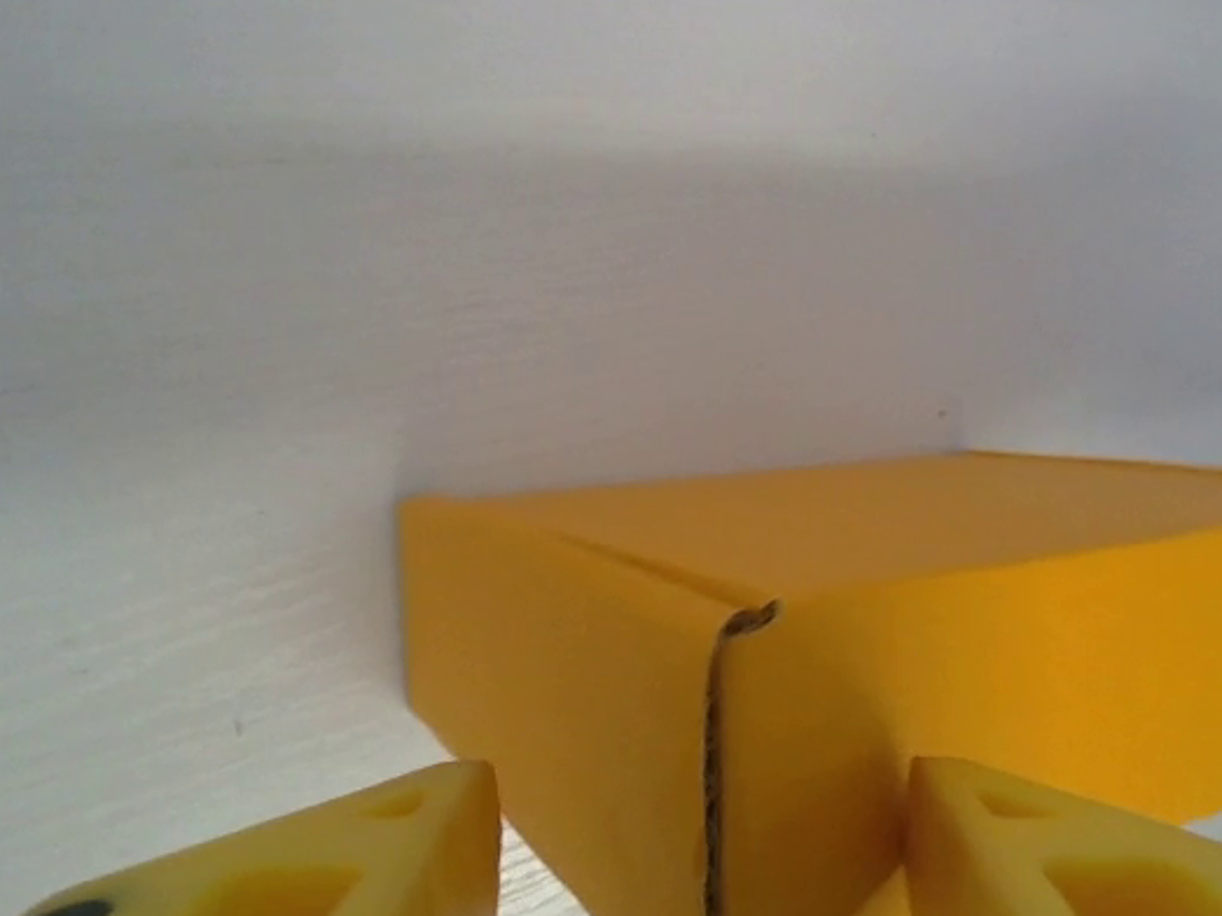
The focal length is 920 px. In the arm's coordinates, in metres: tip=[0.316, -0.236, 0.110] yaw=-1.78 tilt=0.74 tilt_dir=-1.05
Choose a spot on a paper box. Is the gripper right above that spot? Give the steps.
Paper box: at (704, 669)
Going straight down, the gripper lands at: (687, 809)
Gap right in the picture ≈ -0.004 m
Gap up in the picture ≈ 0.015 m
Picture right, in the arm's axes = (cos(yaw), sin(yaw)) = (cos(-1.78), sin(-1.78)) = (-0.208, -0.978)
Picture up, in the arm's axes = (-sin(yaw), cos(yaw)) = (0.978, -0.208)
Move = gap right · picture right + gap up · picture up = -0.004 · (-0.208, -0.978) + 0.015 · (0.978, -0.208) = (0.016, 0.001) m
Target = tip + move = (0.316, -0.236) + (0.016, 0.001) = (0.332, -0.235) m
Length of the move = √(0.016² + 0.001²) = 0.016 m
Lined up (within 0.02 m)? 0.016 < 0.02, so yes
